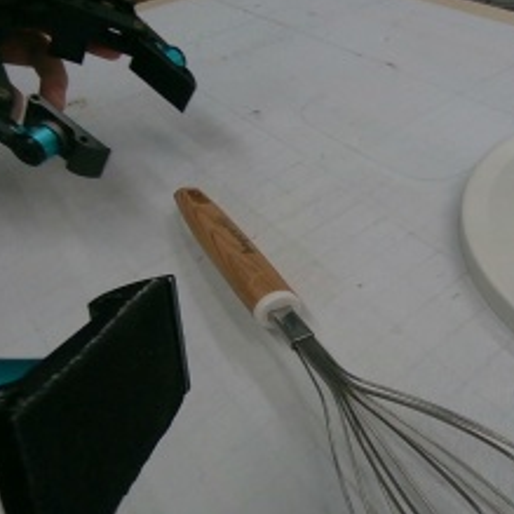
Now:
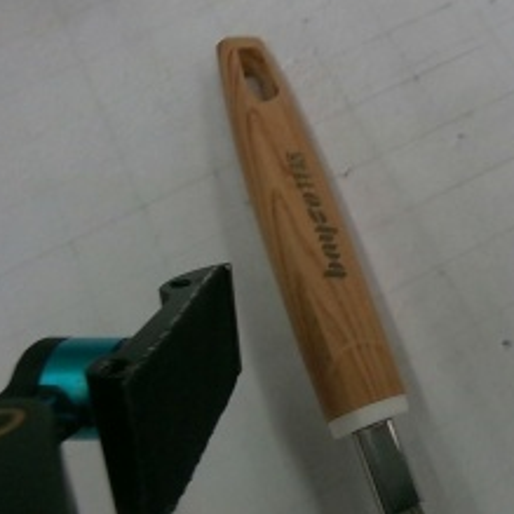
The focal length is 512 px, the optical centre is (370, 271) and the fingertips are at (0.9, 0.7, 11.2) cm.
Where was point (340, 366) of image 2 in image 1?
[256, 281]
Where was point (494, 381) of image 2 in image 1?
[356, 303]
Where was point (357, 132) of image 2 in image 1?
[258, 219]
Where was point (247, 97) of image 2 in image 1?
[193, 203]
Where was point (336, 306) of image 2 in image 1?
[250, 260]
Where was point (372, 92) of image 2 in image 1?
[264, 202]
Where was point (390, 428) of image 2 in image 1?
[296, 313]
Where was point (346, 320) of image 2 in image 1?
[256, 264]
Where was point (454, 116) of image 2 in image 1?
[310, 202]
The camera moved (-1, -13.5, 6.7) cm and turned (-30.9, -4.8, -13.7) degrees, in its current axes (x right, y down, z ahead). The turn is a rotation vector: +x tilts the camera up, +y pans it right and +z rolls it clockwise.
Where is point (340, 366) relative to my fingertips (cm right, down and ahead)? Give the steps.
Match in image 1: (256, 281)
Lens distortion: small
With the camera's turn undone = (256, 281) rotated by (30.9, 4.8, 13.7) degrees = (324, -45)
Parallax in y = -45 - 366 = -411 px
Pixels from centre = -45 - 271 = -316 px
Depth = (focal length · move down - pixels from centre · move ahead) / parallax = (512 · (-13.5) - (-316) · 6.7) / (-411) = (-6912 - (-2117.2)) / (-411) = -4794.8 / (-411) = 11.7 cm
Right of the camera = (x - centre x) · depth / focal length = (340 - 370) · 11.7 / 512 = -0.7 cm
Down from the camera = (y - centre y) · depth / focal length = (366 - 271) · 11.7 / 512 = 2.2 cm
Offset = (right, down, depth) - fingertips = (-0.7, 2.2, 11.7) - (0.9, 0.7, 11.2) = (-1.6, 1.5, 0.5) cm
Between the fingers? maybe
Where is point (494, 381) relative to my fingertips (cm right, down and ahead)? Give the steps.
Match in image 1: (356, 303)
Lens distortion: small
With the camera's turn undone = (356, 303) rotated by (30.9, 4.8, 13.7) degrees = (429, 10)
Parallax in y = 10 - 381 = -371 px
Pixels from centre = 10 - 271 = -261 px
Depth = (focal length · move down - pixels from centre · move ahead) / parallax = (512 · (-13.5) - (-261) · 6.7) / (-371) = (-6912 - (-1748.7)) / (-371) = -5163.3 / (-371) = 13.9 cm
Right of the camera = (x - centre x) · depth / focal length = (494 - 370) · 13.9 / 512 = 3.4 cm
Down from the camera = (y - centre y) · depth / focal length = (381 - 271) · 13.9 / 512 = 3.0 cm
Offset = (right, down, depth) - fingertips = (3.4, 3.0, 13.9) - (0.9, 0.7, 11.2) = (2.5, 2.3, 2.7) cm
Between the fingers? no
